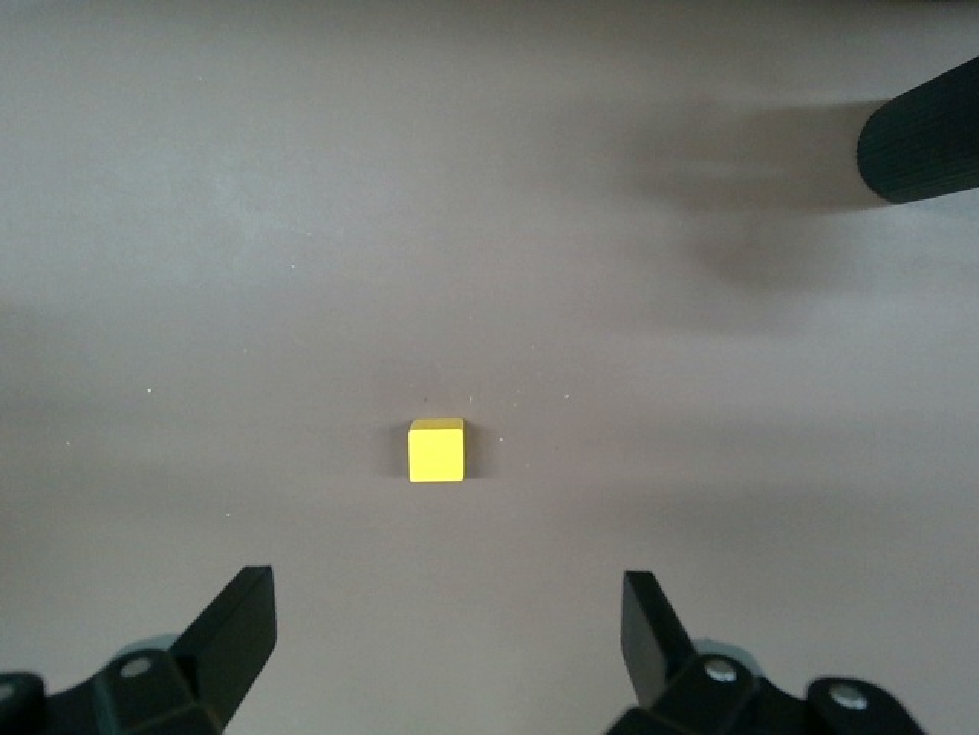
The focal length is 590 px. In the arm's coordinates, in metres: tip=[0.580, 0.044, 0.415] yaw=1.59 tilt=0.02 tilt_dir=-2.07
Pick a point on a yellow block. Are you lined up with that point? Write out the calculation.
Yellow block: at (436, 440)
Spot straight below the gripper: (487, 386)
Offset right in the image ≈ -0.045 m
Offset up in the image ≈ -0.042 m
Image right, in the arm's axes = (cos(yaw), sin(yaw)) = (cos(1.59), sin(1.59)) = (-0.019, 1.000)
Image up, in the arm's axes = (-sin(yaw), cos(yaw)) = (-1.000, -0.019)
Move = offset right × image right + offset up × image up = -0.045 × (-0.019, 1.000) + (-0.042) × (-1.000, -0.019) = (0.043, -0.044) m
Goal = tip + move = (0.580, 0.044) + (0.043, -0.044) = (0.623, 0.000) m
Length of the move = √(0.043² + (-0.044)²) = 0.062 m
Lined up (within 0.02 m)? 0.062 ≥ 0.02, so no
